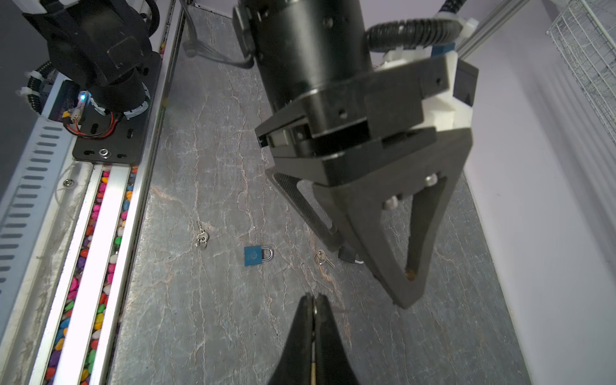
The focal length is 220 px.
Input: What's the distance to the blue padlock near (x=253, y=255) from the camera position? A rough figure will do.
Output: 316 millimeters
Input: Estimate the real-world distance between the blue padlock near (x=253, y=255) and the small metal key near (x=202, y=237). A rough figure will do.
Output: 76 millimeters
